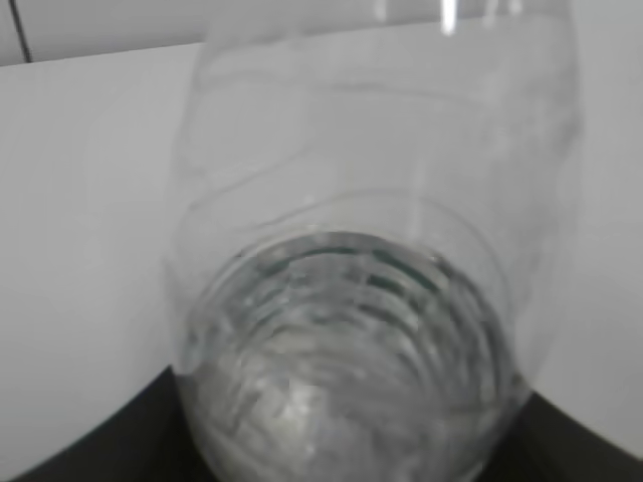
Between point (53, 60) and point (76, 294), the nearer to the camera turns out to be point (76, 294).
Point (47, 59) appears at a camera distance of 37.3cm.
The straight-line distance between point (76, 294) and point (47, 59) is 26.2cm.
